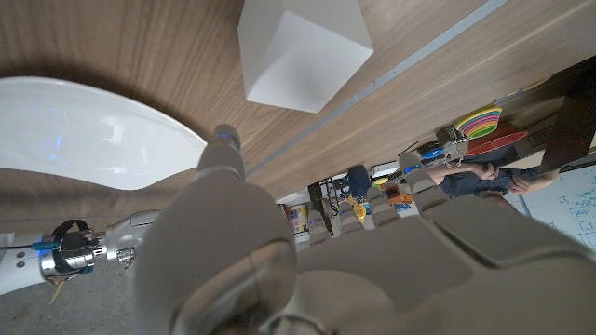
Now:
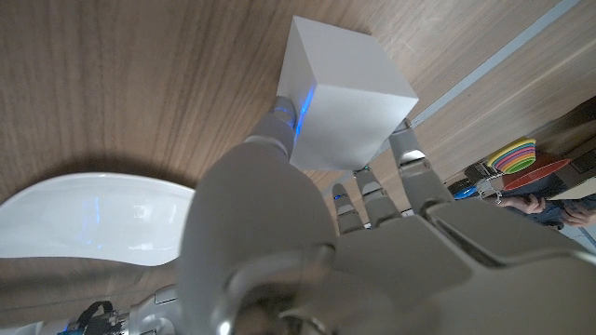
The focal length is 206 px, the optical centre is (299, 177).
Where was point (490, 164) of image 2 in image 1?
[458, 127]
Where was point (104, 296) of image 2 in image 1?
[79, 217]
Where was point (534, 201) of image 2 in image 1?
[490, 169]
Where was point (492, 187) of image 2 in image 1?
[457, 151]
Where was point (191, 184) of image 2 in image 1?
[163, 109]
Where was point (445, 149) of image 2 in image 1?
[419, 106]
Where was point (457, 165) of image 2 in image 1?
[429, 124]
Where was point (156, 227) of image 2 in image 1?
[128, 150]
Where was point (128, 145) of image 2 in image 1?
[88, 53]
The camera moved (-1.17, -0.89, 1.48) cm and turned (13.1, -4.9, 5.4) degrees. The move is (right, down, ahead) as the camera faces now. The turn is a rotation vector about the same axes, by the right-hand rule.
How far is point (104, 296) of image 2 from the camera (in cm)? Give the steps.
Same point in image 1: (79, 217)
Lens distortion: small, but non-square pixels can throw off triangulation
Depth ≈ 51.2 cm
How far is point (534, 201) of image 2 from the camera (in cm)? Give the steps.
Same point in image 1: (490, 169)
Lens distortion: small
Without the rotation = (490, 169) rotated by (-13.1, 4.9, -5.4) degrees = (528, 197)
Shift in x = 528 − 534 = -6 px, too small to triangulate
Depth ≈ 102.5 cm
